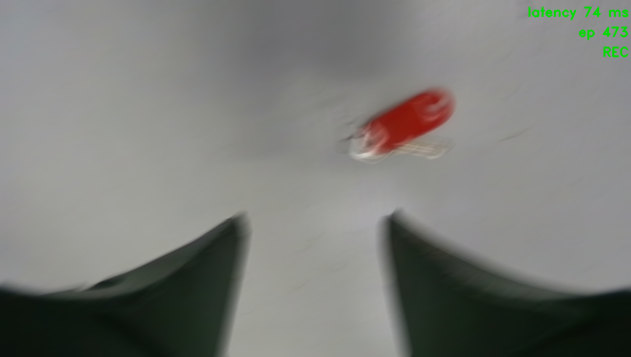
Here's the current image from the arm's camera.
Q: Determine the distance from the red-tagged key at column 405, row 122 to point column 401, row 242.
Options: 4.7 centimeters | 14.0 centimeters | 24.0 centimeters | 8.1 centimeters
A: 8.1 centimeters
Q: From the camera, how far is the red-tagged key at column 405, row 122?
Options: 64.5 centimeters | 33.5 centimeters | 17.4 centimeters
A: 17.4 centimeters
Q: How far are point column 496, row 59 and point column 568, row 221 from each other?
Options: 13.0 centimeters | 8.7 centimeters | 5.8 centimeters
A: 13.0 centimeters
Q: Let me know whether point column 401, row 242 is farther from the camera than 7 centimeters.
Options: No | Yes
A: Yes
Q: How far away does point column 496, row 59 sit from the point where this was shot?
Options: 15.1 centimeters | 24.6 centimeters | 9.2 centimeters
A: 15.1 centimeters
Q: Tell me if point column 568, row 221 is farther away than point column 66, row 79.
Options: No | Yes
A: Yes
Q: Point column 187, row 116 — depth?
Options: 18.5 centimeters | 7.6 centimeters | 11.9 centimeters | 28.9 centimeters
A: 18.5 centimeters
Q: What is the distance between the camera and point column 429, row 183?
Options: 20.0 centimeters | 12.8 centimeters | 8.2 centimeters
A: 20.0 centimeters
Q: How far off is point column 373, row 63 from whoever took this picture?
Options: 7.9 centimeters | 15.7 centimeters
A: 15.7 centimeters
